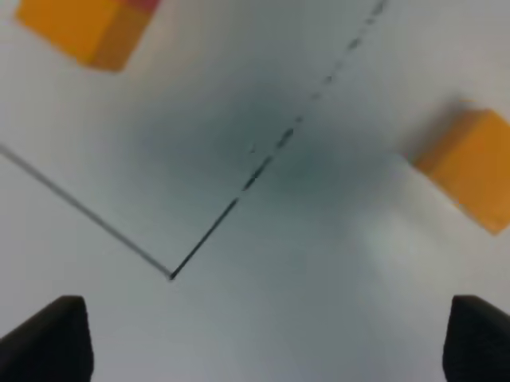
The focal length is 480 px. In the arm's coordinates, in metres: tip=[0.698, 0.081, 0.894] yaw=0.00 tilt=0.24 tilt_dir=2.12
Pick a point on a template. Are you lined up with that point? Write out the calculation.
Template: at (84, 24)
Where the gripper would land: (297, 199)
Gap right in the picture ≈ -0.101 m
Gap up in the picture ≈ 0.088 m
Picture right, in the arm's axes = (cos(yaw), sin(yaw)) = (cos(0.00), sin(0.00)) = (1.000, 0.000)
Picture up, in the arm's axes = (-sin(yaw), cos(yaw)) = (0.000, 1.000)
Move = gap right · picture right + gap up · picture up = -0.101 · (1.000, 0.000) + 0.088 · (0.000, 1.000) = (-0.101, 0.088) m
New position = tip + move = (0.698, 0.081) + (-0.101, 0.088) = (0.597, 0.169) m
Length of the move = √((-0.101)² + 0.088²) = 0.134 m
Lined up (within 0.02 m)? 0.134 ≥ 0.02, so no
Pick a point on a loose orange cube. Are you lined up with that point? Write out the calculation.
Loose orange cube: at (470, 167)
Where the gripper would land: (297, 199)
Gap right in the picture ≈ 0.081 m
Gap up in the picture ≈ 0.021 m
Picture right, in the arm's axes = (cos(yaw), sin(yaw)) = (cos(0.00), sin(0.00)) = (1.000, 0.000)
Picture up, in the arm's axes = (-sin(yaw), cos(yaw)) = (0.000, 1.000)
Move = gap right · picture right + gap up · picture up = 0.081 · (1.000, 0.000) + 0.021 · (0.000, 1.000) = (0.081, 0.021) m
New position = tip + move = (0.698, 0.081) + (0.081, 0.021) = (0.779, 0.102) m
Length of the move = √(0.081² + 0.021²) = 0.084 m
Lined up (within 0.02 m)? 0.084 ≥ 0.02, so no
